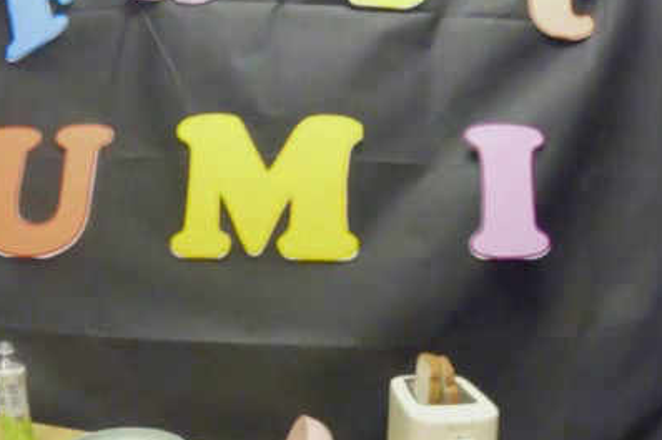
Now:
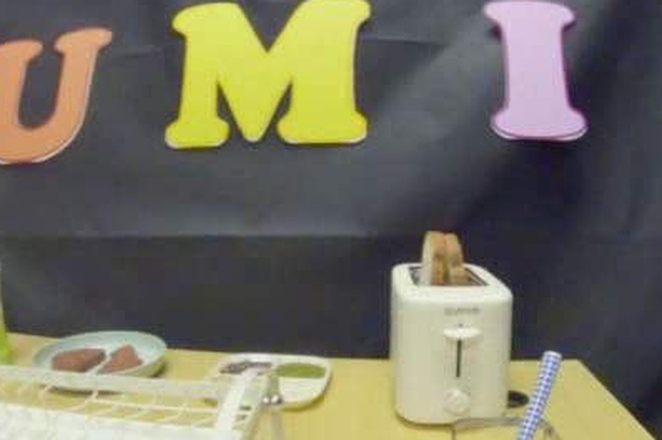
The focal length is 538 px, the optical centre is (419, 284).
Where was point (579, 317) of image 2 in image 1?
[540, 406]
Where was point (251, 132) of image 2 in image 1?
[253, 246]
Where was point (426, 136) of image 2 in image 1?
[410, 256]
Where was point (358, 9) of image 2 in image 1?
[352, 130]
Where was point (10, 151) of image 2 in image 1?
[14, 245]
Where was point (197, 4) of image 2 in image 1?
[199, 112]
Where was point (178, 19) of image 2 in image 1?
[182, 126]
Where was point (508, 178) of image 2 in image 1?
[481, 293]
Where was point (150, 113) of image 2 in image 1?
[155, 221]
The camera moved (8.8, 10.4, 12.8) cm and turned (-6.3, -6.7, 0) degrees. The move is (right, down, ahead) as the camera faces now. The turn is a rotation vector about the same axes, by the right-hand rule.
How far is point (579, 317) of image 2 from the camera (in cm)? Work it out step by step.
Same point in image 1: (540, 406)
Lens distortion: too large to triangulate
Depth by eye ≈ 90.1 cm
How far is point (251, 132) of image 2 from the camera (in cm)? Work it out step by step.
Same point in image 1: (253, 246)
Lens distortion: too large to triangulate
Depth by eye ≈ 82.7 cm
